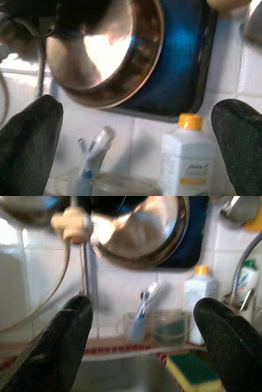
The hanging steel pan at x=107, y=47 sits 16 inches from the camera.
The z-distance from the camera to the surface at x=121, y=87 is 16 inches.
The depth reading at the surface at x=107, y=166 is 19 inches.
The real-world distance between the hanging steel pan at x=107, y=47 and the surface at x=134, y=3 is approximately 3 inches.
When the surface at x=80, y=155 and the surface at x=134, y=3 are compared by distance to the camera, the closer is the surface at x=134, y=3.
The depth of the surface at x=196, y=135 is 15 inches.
